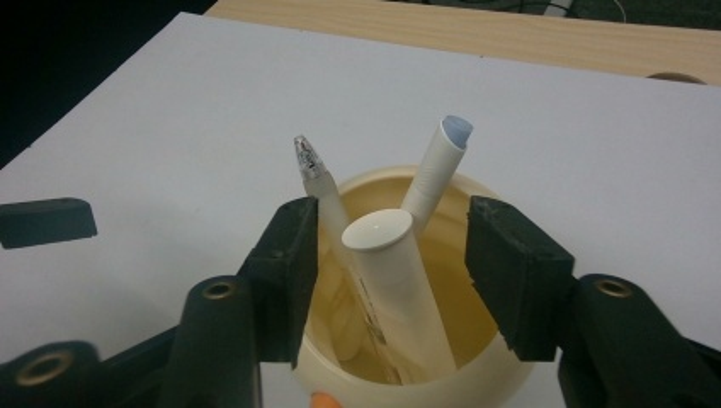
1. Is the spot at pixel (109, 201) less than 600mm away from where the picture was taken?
yes
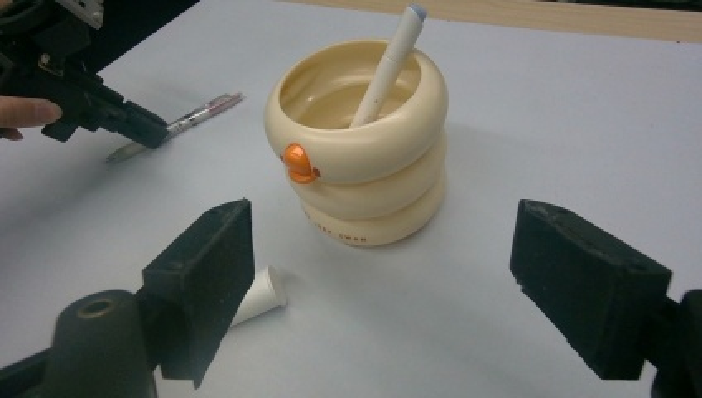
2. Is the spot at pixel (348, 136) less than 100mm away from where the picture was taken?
no
